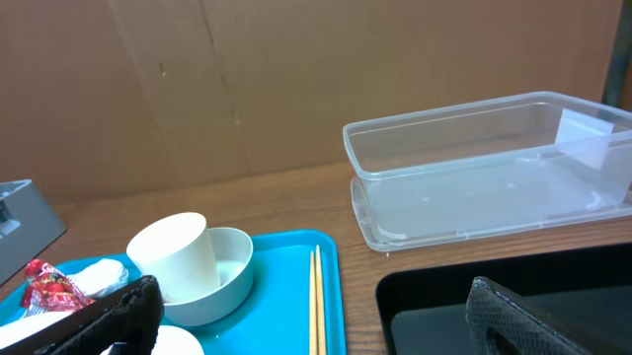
Is the black tray at column 576, row 281 sitting left or right of the fingertips?

right

Hey, is the teal tray at column 264, row 328 within 20 inches of your fingertips right now?

Yep

To reach the small white dish at column 196, row 312, how far do I go left or right, up or down, forward or back in inches?

4.4 left, 6.7 down and 5.8 forward

